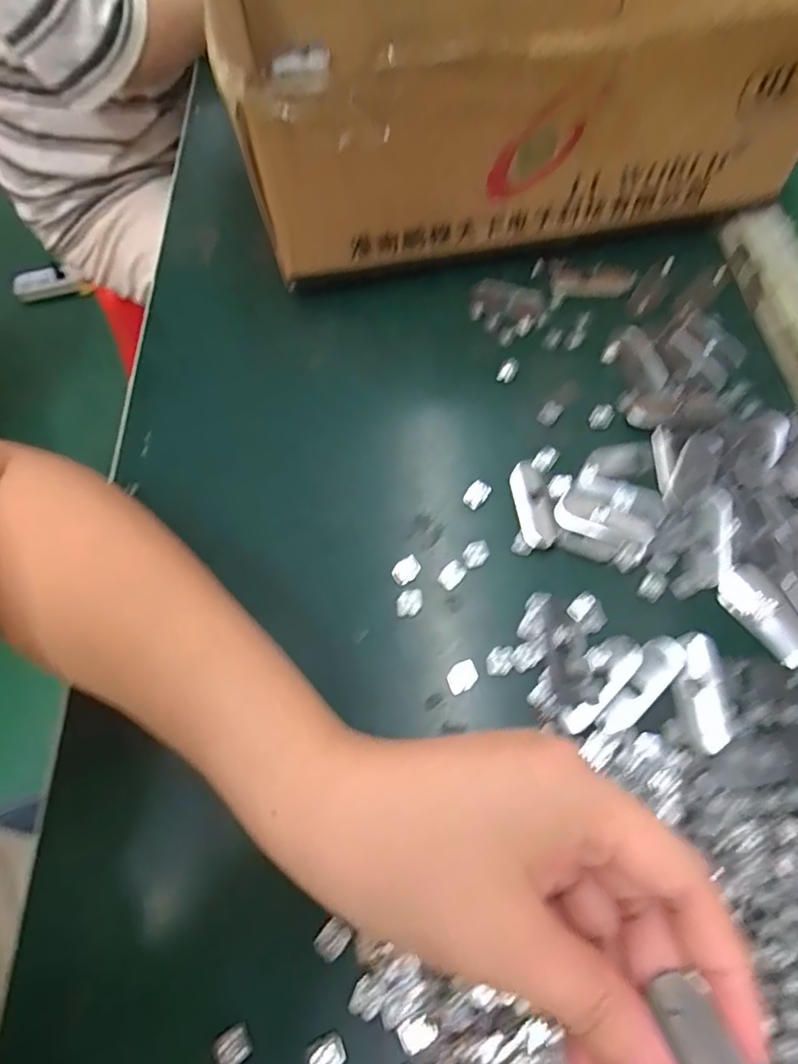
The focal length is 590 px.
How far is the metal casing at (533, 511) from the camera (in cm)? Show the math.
Edge pixels: (522, 461), (544, 550)
Real size ~ 4.9 cm
Size in pixels = sqrt((544 - 522)**2 + (550 - 461)**2) = 92 px
Depth = focal length * real size / size in pixels = 590 * 4.9 / 92 = 31.4 cm
